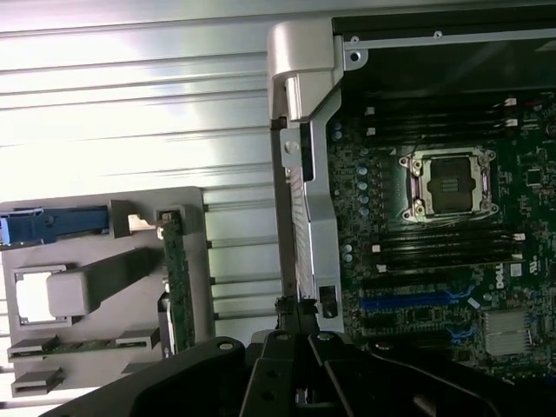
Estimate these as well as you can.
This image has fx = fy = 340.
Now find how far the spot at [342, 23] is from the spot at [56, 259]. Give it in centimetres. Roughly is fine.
35 centimetres

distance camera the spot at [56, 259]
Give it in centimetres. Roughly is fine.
36 centimetres

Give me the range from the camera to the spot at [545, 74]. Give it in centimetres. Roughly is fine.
30 centimetres

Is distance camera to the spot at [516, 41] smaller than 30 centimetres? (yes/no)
Yes

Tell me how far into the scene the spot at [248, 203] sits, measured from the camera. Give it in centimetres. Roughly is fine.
37 centimetres

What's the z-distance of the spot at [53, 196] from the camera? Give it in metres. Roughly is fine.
0.37 metres

